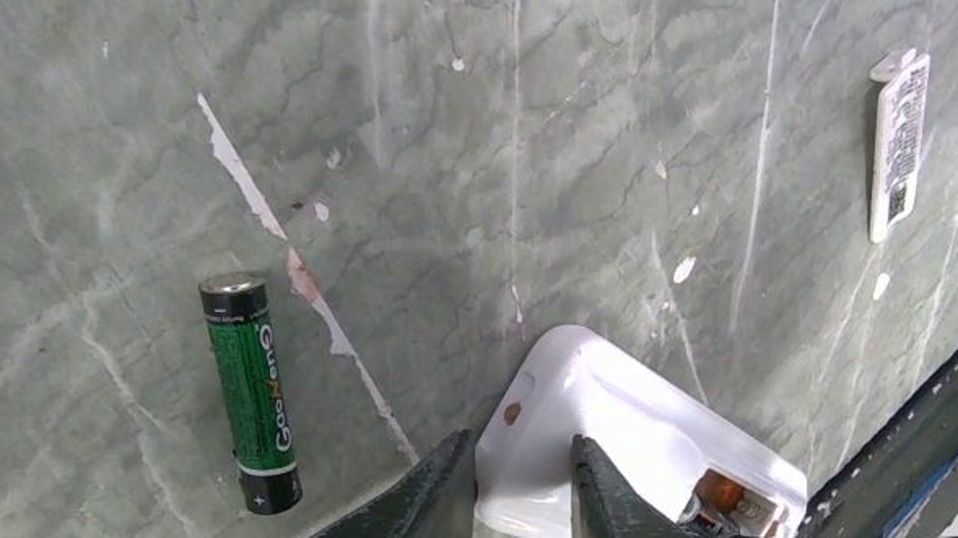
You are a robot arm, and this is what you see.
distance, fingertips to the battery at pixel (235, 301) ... 65 mm
